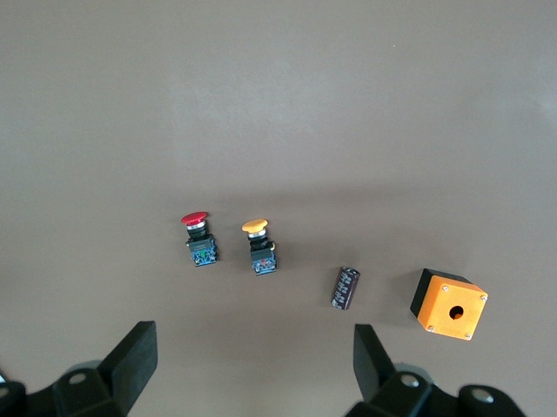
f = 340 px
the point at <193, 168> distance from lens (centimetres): 50.9
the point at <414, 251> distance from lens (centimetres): 53.5
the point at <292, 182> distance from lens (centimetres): 51.3
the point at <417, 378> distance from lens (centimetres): 10.5
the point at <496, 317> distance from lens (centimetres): 55.8
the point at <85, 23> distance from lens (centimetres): 46.9
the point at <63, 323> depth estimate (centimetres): 55.9
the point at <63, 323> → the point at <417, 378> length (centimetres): 62.5
